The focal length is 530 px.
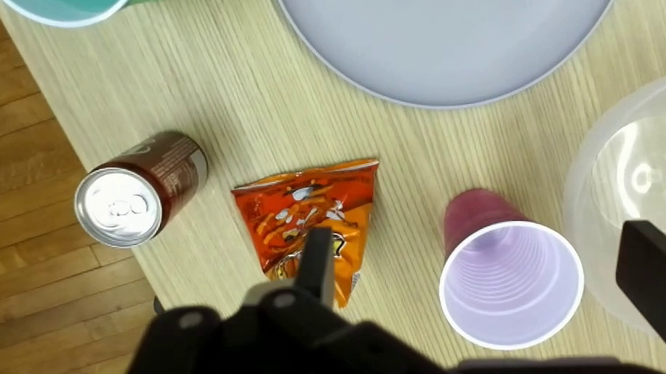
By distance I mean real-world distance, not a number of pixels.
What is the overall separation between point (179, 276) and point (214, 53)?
0.645ft

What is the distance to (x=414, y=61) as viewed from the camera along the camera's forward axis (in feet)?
1.324

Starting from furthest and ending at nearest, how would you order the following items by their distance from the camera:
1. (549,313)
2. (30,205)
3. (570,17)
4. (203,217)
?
(30,205) > (203,217) > (570,17) > (549,313)

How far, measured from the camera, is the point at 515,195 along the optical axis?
437 mm

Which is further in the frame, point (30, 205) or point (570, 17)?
point (30, 205)

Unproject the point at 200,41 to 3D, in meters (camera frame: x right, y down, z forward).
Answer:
(-0.101, -0.112, 0.416)

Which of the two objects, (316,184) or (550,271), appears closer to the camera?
(550,271)

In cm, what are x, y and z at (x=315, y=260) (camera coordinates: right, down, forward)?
(-0.4, 1.9, 13.8)

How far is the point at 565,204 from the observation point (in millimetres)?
369

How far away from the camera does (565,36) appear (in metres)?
0.386

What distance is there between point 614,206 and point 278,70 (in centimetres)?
30.1

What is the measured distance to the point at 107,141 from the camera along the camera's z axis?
44.5 cm

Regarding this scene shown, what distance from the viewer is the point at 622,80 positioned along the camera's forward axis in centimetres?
40.2

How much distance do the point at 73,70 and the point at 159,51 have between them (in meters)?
0.069

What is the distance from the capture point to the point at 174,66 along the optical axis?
423 millimetres

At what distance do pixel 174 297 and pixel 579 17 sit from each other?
40.7cm

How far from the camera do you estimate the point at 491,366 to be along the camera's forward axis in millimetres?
90
